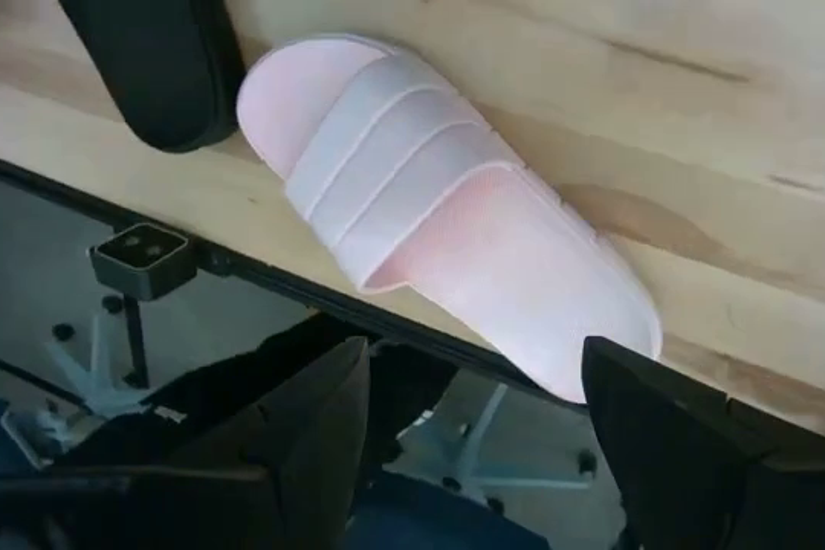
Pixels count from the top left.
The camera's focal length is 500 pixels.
The gripper's vertical error to the black slide near <162, 48>, expressed in its own frame, is 7.5 centimeters up.
With the gripper as reference, the pink slide near <397, 193> sits to the left.
To reach the black slide near <162, 48>, the hand has to go left.
